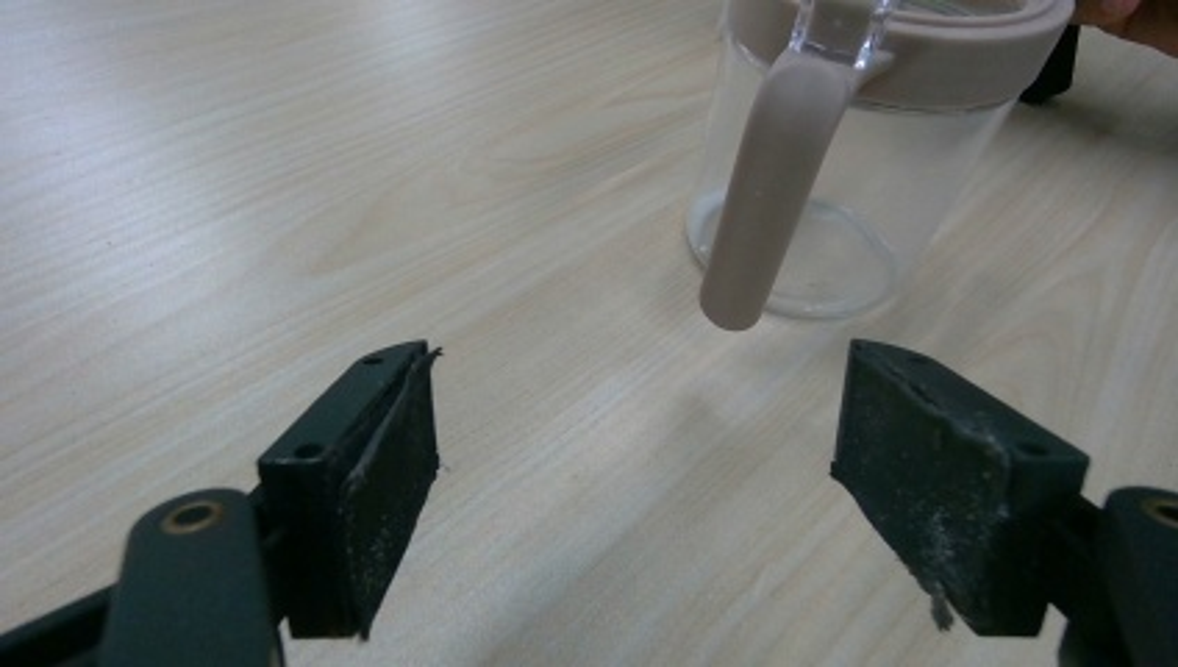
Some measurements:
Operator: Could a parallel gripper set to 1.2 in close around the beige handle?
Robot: Yes
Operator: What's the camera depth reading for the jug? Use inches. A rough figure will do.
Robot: Approximately 5 in
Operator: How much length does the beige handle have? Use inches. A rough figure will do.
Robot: Approximately 3 in
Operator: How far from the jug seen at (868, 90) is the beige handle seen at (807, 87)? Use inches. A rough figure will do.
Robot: Approximately 1 in
